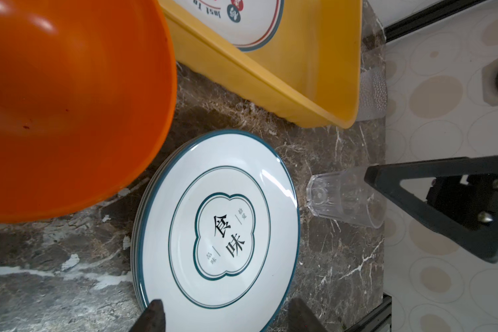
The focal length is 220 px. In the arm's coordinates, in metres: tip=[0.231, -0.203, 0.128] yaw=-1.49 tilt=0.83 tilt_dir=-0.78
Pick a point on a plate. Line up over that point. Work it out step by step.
Plate: pixel (216, 233)
Going straight down, the gripper lands at: (145, 266)
Error right in the image: about 0.076 m
Error up in the image: about 0.012 m
Image right, in the arm's axes = (cos(yaw), sin(yaw)) = (cos(-1.49), sin(-1.49)) = (0.081, -0.997)
Image up, in the arm's axes = (-sin(yaw), cos(yaw)) = (0.997, 0.081)
Move = error right * image right + error up * image up = 0.076 * (0.081, -0.997) + 0.012 * (0.997, 0.081) = (0.018, -0.075) m
Target = tip + move = (0.231, -0.203) + (0.018, -0.075) = (0.249, -0.278) m
Length of the move = sqrt(0.018^2 + (-0.075)^2) = 0.077 m
Lined up before moving (within 0.02 m)? 0.077 >= 0.02, so no
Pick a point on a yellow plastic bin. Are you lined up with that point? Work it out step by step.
Yellow plastic bin: pixel (295, 71)
Going straight down, the gripper lands at: (145, 266)
Error right in the image: about 0.235 m
Error up in the image: about 0.222 m
Image right, in the arm's axes = (cos(yaw), sin(yaw)) = (cos(-1.49), sin(-1.49)) = (0.081, -0.997)
Image up, in the arm's axes = (-sin(yaw), cos(yaw)) = (0.997, 0.081)
Move = error right * image right + error up * image up = 0.235 * (0.081, -0.997) + 0.222 * (0.997, 0.081) = (0.240, -0.216) m
Target = tip + move = (0.231, -0.203) + (0.240, -0.216) = (0.471, -0.419) m
Length of the move = sqrt(0.240^2 + (-0.216)^2) = 0.323 m
Lined up (within 0.02 m)? 0.323 >= 0.02, so no
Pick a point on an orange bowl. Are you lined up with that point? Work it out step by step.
Orange bowl: pixel (44, 77)
Going straight down, the gripper lands at: (145, 266)
Error right in the image: about -0.059 m
Error up in the image: about 0.103 m
Image right, in the arm's axes = (cos(yaw), sin(yaw)) = (cos(-1.49), sin(-1.49)) = (0.081, -0.997)
Image up, in the arm's axes = (-sin(yaw), cos(yaw)) = (0.997, 0.081)
Move = error right * image right + error up * image up = -0.059 * (0.081, -0.997) + 0.103 * (0.997, 0.081) = (0.098, 0.067) m
Target = tip + move = (0.231, -0.203) + (0.098, 0.067) = (0.329, -0.136) m
Length of the move = sqrt(0.098^2 + 0.067^2) = 0.119 m
Lined up (within 0.02 m)? 0.119 >= 0.02, so no
